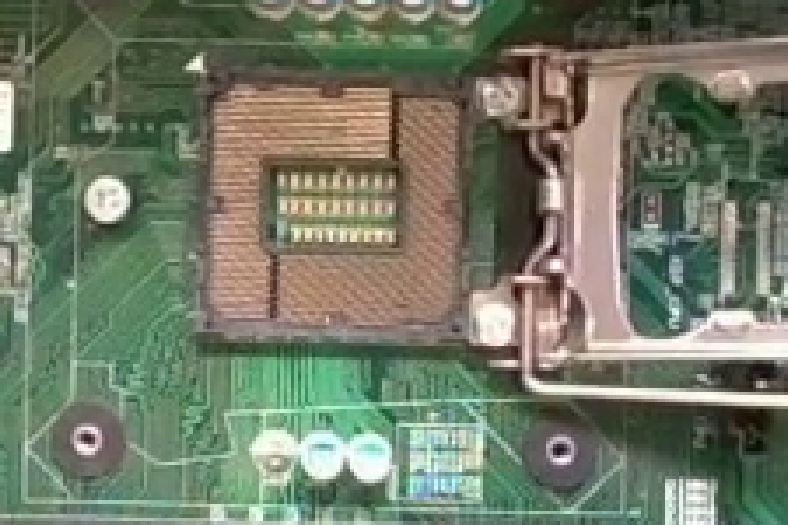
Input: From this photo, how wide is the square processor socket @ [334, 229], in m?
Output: about 0.040 metres
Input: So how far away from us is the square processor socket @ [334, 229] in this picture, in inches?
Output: about 8.6 inches
